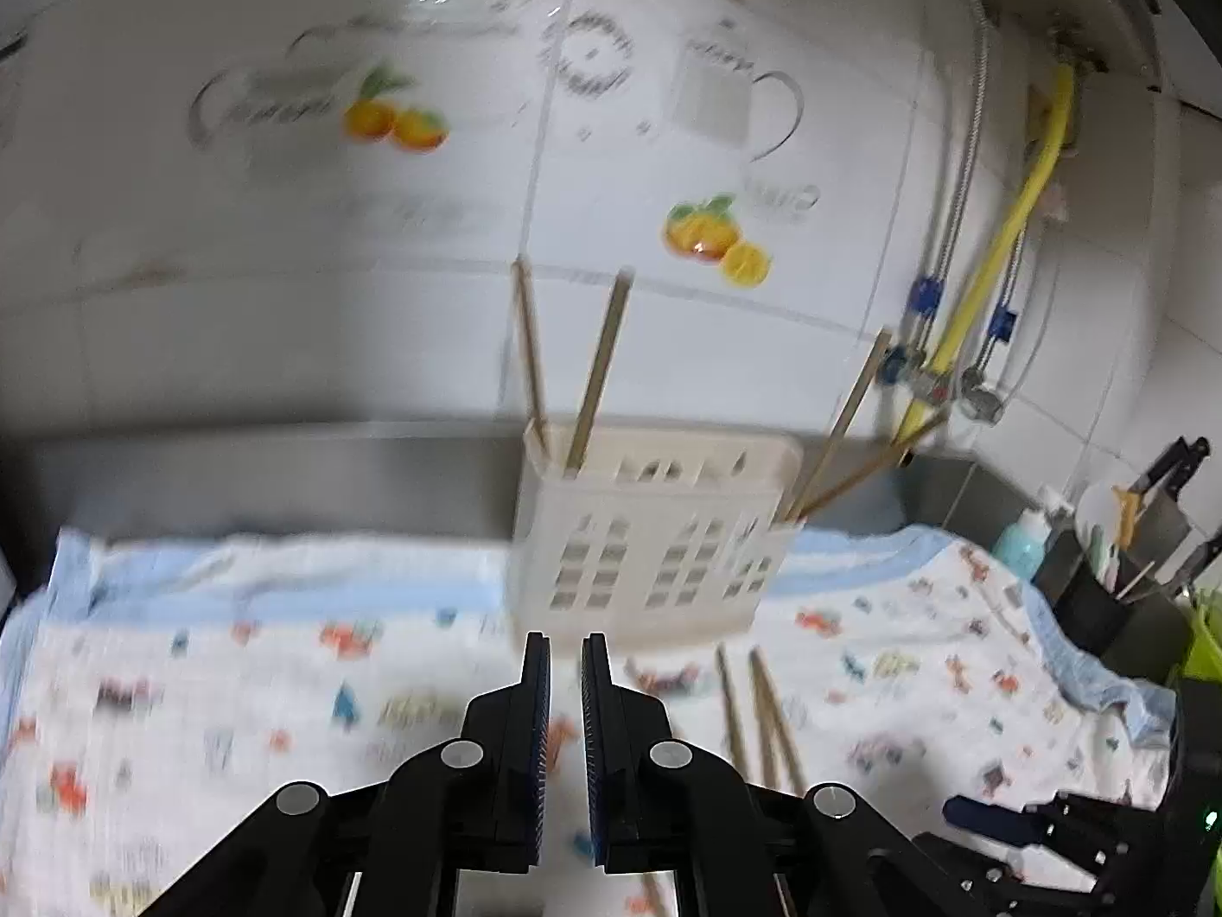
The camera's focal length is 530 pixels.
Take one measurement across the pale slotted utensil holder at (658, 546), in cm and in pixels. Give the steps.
Actual size ≈ 15.1 cm
Edges: (648, 648), (659, 426)
Size in pixels = √((659 - 648)² + (648 - 426)²) = 222 px
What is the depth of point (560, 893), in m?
0.217
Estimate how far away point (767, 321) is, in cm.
40.3
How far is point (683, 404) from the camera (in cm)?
42.8
